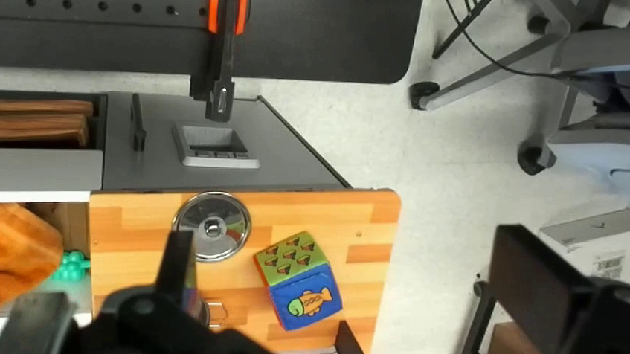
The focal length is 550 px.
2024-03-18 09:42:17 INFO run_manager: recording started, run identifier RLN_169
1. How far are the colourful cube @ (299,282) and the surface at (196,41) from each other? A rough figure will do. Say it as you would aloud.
Thirty-one centimetres
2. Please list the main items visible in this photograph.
Wooden surface, metal lid, soft cube, grey cabinet, drawers, chair legs, white box, orange cloth
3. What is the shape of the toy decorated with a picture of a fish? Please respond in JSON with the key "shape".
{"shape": "cube"}
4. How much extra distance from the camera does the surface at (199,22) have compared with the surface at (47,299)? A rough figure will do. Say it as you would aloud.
Thirty-two centimetres
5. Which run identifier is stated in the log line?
The run identifier stated in the log line is RLN_169.
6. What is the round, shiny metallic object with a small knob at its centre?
A pot lid
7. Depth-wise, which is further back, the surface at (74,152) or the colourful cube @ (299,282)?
The surface at (74,152)
